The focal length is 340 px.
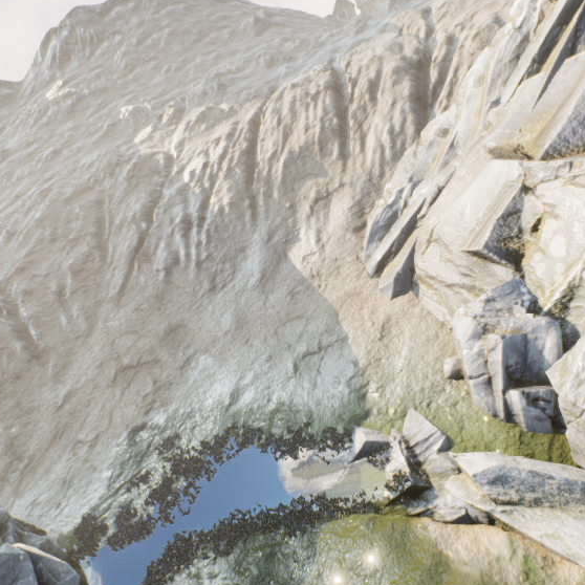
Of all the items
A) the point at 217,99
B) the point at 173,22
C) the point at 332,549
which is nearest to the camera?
the point at 332,549

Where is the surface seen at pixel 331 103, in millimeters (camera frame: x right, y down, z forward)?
(3701, -17478, 31704)

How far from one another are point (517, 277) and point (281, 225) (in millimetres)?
17815

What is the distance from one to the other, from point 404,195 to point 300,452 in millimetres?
15857

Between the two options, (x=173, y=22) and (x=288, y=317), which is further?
(x=173, y=22)

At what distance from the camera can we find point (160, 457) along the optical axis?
16952 mm

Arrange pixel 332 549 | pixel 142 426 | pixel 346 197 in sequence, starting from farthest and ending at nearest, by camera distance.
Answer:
pixel 346 197 > pixel 142 426 > pixel 332 549

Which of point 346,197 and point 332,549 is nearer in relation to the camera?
point 332,549

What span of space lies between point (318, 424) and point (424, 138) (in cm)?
2014

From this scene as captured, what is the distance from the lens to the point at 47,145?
5684 cm

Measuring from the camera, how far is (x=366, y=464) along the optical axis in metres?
12.2

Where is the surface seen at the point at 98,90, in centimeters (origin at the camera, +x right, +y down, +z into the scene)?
(-3739, -3880, 6745)

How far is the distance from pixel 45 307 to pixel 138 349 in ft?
38.3

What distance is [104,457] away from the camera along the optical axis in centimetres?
1833

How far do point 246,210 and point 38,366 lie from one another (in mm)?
19835

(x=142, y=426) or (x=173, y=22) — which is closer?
(x=142, y=426)

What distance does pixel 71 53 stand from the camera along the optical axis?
81575mm

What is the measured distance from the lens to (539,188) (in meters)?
12.7

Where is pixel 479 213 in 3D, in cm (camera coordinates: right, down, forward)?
(832, -349, 1479)

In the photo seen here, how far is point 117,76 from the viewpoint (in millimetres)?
70250

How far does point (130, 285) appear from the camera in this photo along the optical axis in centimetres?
2856

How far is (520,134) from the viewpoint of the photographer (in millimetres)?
14490

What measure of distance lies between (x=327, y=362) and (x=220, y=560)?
916 centimetres
